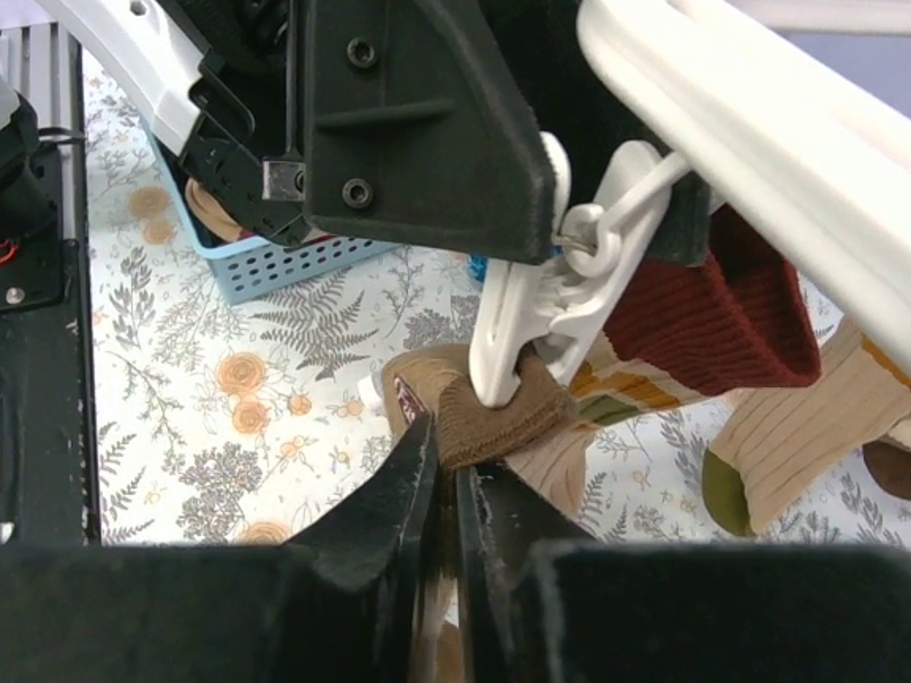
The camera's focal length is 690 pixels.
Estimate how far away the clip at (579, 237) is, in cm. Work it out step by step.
Actual size: about 5.1 cm
Opposite edges: (482, 403), (637, 140)
Apparent size = sqrt((637 - 482)^2 + (403 - 140)^2) = 305 px
Distance from the camera = focal length * actual size / apparent size = 690 * 5.1 / 305 = 11.5 cm
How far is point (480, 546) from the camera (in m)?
0.078
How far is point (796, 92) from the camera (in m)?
0.075
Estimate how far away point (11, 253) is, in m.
0.589
